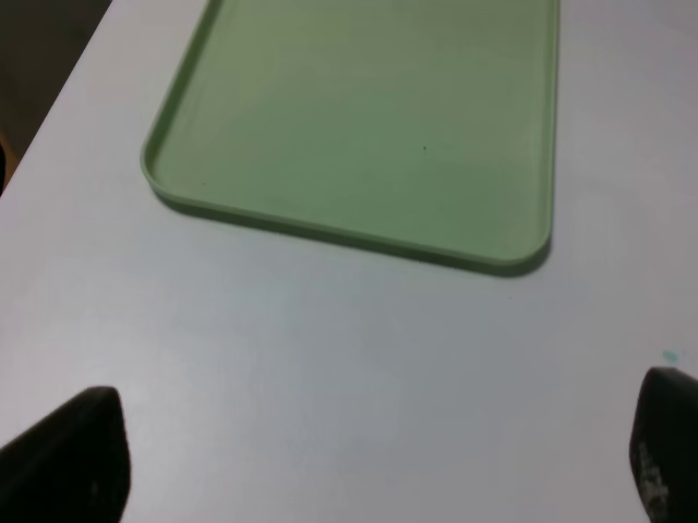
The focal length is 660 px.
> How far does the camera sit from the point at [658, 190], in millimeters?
458 mm
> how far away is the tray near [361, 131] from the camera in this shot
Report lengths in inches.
18.2 in
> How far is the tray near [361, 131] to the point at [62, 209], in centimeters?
20.1 cm
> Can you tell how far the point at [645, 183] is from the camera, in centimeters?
46.1 cm
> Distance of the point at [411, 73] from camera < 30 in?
Yes
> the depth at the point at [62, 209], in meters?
0.413 m
